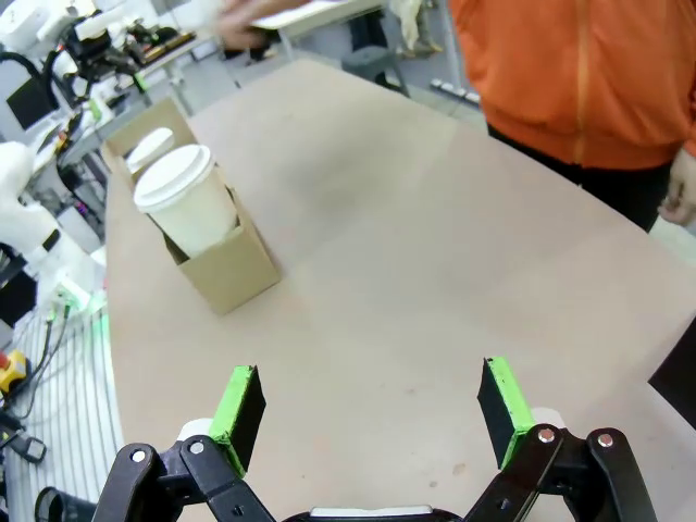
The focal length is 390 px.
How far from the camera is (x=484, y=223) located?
0.42m

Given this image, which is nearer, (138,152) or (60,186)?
(138,152)

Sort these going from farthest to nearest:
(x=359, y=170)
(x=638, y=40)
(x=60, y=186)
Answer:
(x=60, y=186), (x=359, y=170), (x=638, y=40)

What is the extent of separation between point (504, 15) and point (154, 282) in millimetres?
567

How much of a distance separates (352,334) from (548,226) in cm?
23.8

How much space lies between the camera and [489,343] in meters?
0.33

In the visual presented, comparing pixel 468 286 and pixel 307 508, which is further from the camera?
pixel 468 286

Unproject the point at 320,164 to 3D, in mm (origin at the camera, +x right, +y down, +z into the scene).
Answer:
(-42, -160, 581)

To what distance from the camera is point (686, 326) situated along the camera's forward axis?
0.27 m

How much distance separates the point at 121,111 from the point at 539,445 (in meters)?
2.40

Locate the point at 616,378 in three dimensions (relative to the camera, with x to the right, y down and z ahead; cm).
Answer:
(22.4, 9.0, 27.0)

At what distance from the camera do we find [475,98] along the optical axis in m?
2.37

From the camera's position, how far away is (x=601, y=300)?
0.32 meters

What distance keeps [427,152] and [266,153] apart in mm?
283

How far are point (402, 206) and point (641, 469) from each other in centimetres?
38.1

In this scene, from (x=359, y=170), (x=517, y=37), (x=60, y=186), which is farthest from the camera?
(x=60, y=186)

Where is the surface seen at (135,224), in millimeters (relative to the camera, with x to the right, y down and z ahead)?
(-387, -85, 646)

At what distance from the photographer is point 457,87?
2.53m

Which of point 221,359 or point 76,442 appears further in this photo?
point 76,442

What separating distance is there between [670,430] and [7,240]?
1050mm

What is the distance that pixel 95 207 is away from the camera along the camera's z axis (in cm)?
206.9

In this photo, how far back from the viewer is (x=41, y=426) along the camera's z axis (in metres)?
0.59

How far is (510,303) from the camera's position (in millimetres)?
348
